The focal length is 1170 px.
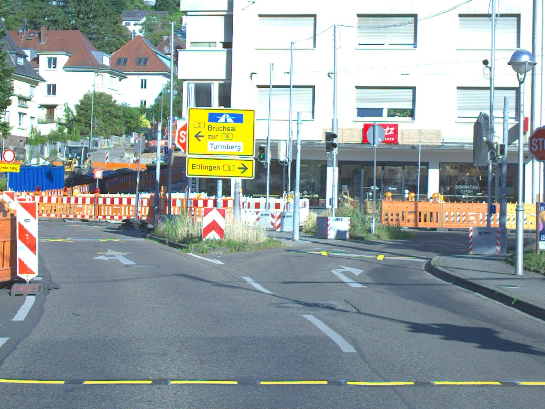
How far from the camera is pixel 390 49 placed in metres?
48.7

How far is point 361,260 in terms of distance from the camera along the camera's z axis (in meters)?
24.5

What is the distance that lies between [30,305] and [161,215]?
22.8 meters

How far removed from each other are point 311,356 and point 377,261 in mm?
13931

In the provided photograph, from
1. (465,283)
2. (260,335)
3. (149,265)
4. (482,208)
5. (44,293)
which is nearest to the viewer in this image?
(260,335)

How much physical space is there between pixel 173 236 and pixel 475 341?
1955 centimetres

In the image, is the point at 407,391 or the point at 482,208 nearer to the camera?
the point at 407,391

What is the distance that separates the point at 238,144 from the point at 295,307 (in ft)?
47.6

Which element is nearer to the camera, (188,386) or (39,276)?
(188,386)

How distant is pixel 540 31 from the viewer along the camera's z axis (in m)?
47.6

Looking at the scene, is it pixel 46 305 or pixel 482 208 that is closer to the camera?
pixel 46 305

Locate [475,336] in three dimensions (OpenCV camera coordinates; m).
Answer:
(2.11, 1.36, 12.15)

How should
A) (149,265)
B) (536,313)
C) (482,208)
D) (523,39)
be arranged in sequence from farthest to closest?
(523,39)
(482,208)
(149,265)
(536,313)

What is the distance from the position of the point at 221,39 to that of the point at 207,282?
33.3 m

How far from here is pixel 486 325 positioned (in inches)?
525

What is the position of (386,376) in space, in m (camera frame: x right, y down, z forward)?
(0.93, 1.40, 9.58)

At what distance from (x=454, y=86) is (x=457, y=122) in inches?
60.0

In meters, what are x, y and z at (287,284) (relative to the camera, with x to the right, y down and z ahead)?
(0.24, 1.28, 18.78)

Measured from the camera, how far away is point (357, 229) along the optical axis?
32893 mm

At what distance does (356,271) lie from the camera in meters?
21.3

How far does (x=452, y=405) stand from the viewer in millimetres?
8276

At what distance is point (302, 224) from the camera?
121ft

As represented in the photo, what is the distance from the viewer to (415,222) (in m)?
42.3
